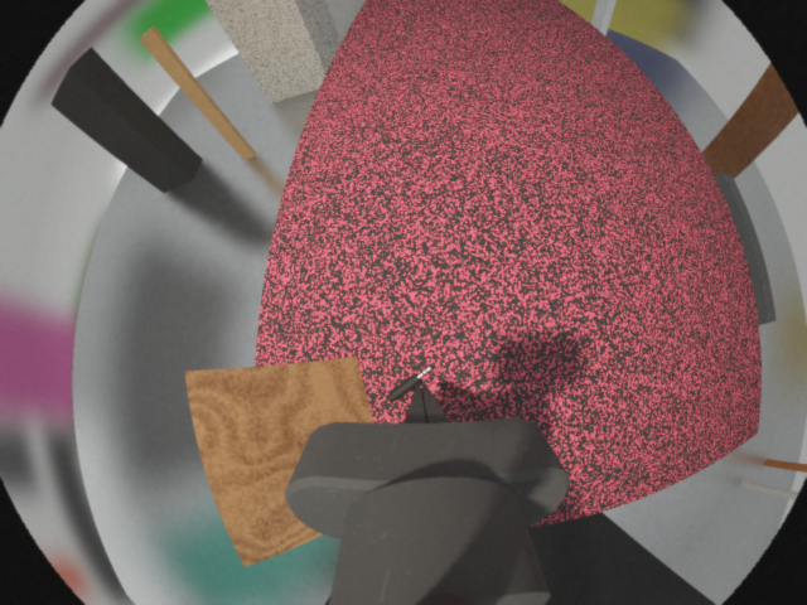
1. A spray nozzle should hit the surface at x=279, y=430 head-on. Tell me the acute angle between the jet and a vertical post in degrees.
58
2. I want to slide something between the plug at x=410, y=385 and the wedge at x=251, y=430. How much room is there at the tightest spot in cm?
1.9
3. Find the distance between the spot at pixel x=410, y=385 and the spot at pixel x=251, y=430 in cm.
13.0
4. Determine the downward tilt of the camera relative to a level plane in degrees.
74
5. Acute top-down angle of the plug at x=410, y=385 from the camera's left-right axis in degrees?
38
